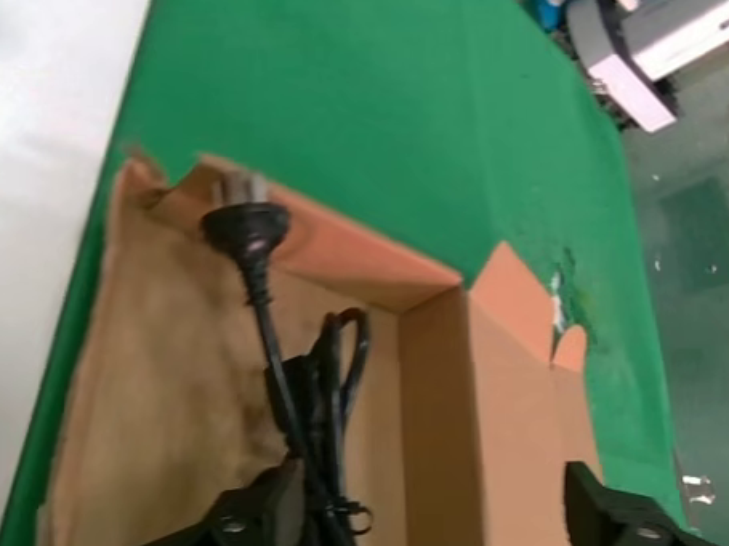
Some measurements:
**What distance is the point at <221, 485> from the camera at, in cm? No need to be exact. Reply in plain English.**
The point at <221, 485> lies at roughly 28 centimetres from the camera.

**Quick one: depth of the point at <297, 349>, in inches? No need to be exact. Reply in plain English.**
Relative to the camera, the point at <297, 349> sits at a depth of 13 inches.

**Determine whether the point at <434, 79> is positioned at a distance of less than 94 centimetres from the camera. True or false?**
True

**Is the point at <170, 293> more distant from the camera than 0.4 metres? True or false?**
False

